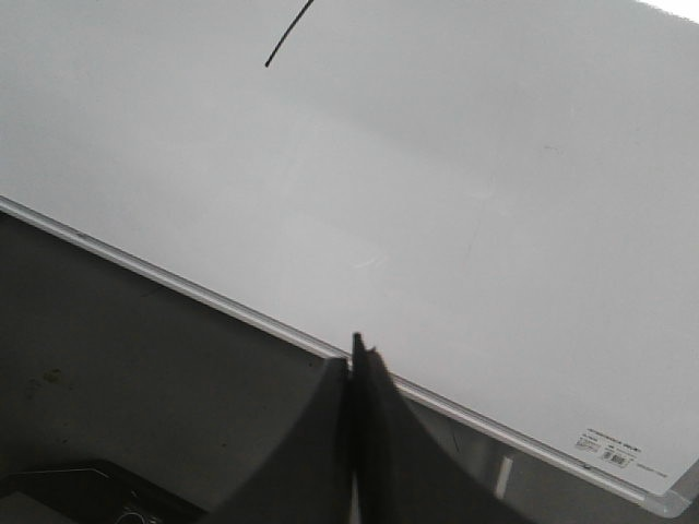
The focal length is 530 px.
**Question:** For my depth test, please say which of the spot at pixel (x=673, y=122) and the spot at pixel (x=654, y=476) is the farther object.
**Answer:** spot at pixel (x=654, y=476)

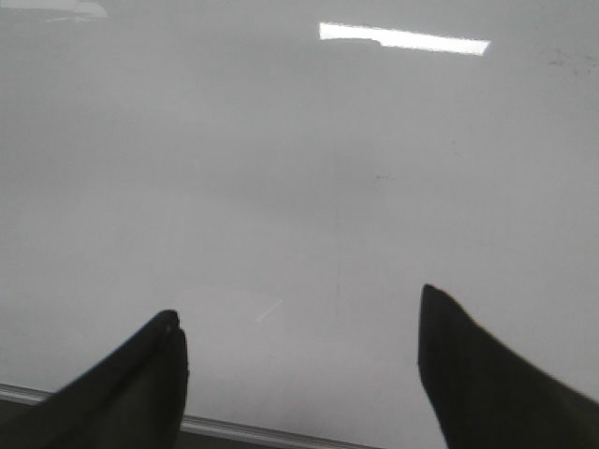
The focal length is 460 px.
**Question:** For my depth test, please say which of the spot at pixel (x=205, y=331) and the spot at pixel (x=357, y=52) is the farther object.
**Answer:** spot at pixel (x=205, y=331)

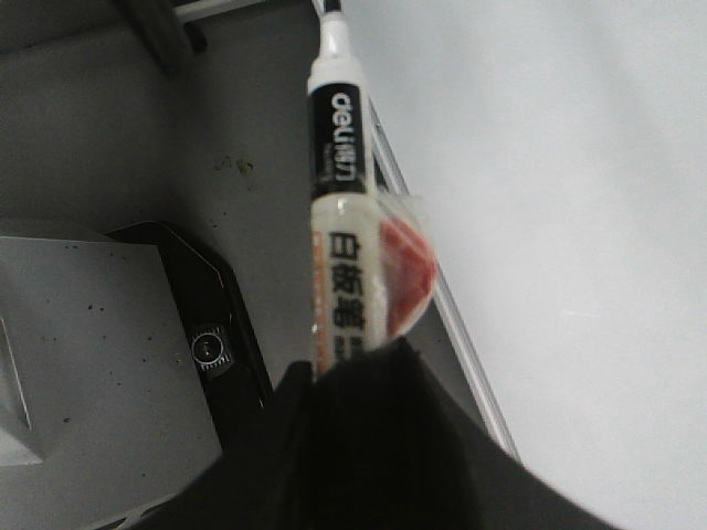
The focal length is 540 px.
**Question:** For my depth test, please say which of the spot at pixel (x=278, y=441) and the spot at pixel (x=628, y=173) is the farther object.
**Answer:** spot at pixel (x=628, y=173)

